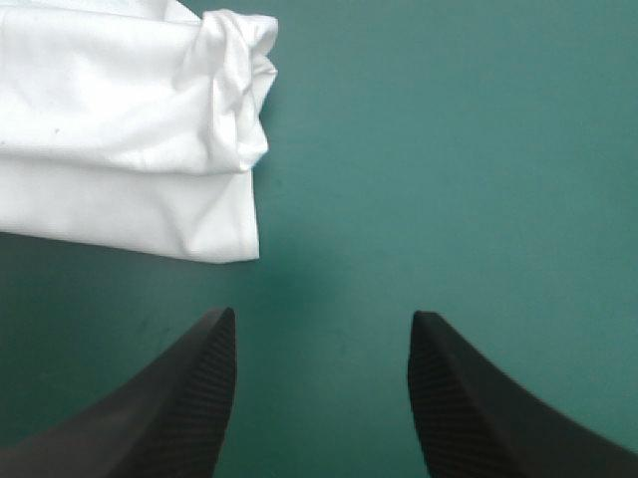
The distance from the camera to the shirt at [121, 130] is 24.1 centimetres.
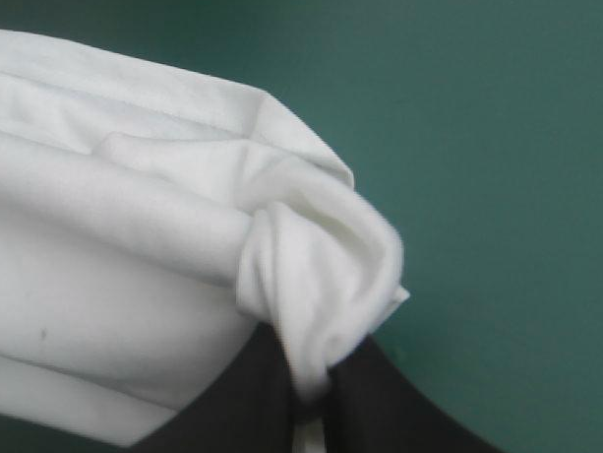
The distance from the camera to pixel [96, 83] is 20.8 centimetres.
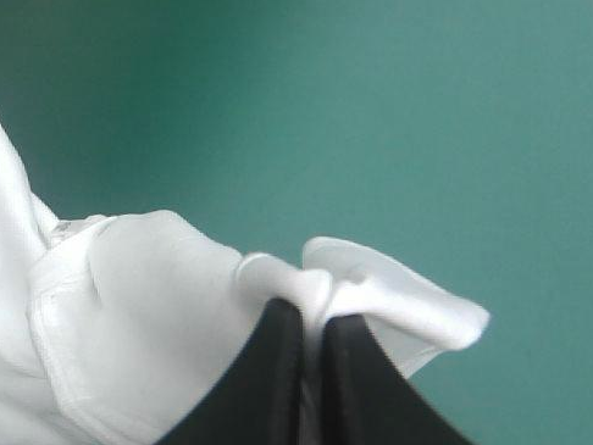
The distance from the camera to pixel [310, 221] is 40.8 centimetres.
